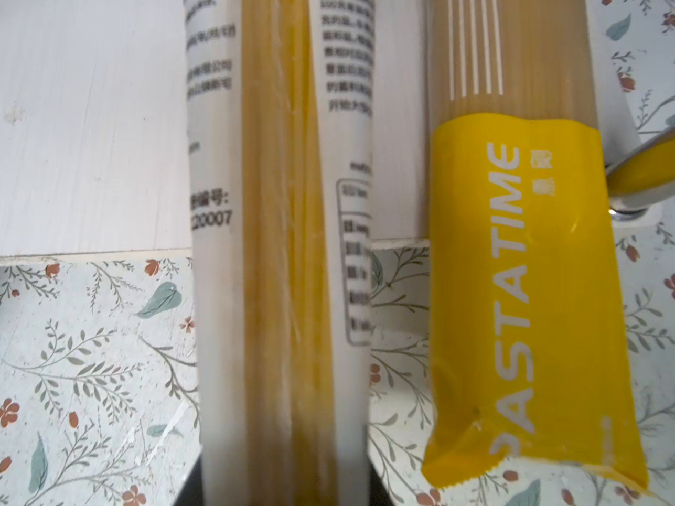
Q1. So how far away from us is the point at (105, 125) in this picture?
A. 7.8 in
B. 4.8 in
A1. A. 7.8 in

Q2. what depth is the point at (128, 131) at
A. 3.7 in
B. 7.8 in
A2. B. 7.8 in

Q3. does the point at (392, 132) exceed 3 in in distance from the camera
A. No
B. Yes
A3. B. Yes

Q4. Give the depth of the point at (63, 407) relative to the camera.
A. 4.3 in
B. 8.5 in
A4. B. 8.5 in

